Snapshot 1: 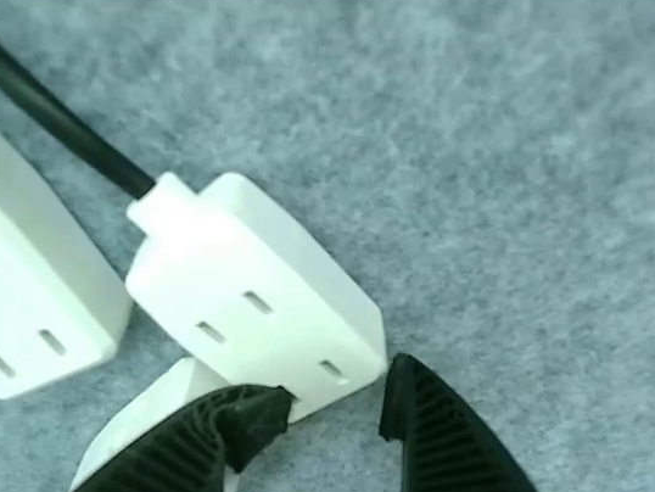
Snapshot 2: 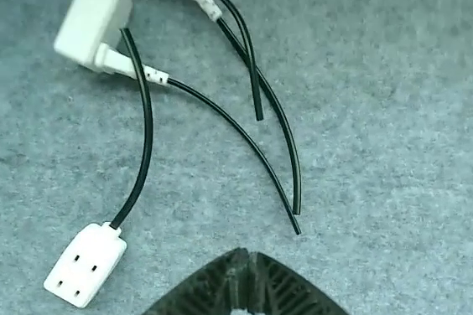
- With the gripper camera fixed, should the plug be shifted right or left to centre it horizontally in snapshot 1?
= right
